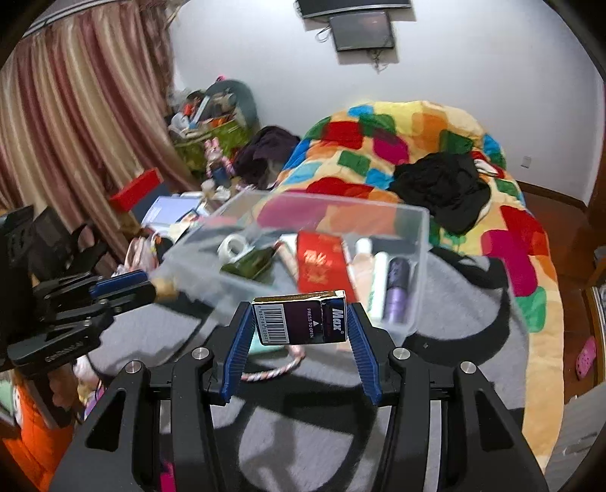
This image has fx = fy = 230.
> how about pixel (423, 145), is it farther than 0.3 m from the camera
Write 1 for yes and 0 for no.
1
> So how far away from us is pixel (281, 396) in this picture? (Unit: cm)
17.3
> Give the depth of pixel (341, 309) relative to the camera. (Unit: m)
0.111
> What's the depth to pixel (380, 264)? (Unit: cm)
23.7
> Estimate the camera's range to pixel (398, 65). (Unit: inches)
42.2
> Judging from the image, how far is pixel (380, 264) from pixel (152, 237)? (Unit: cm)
87.0
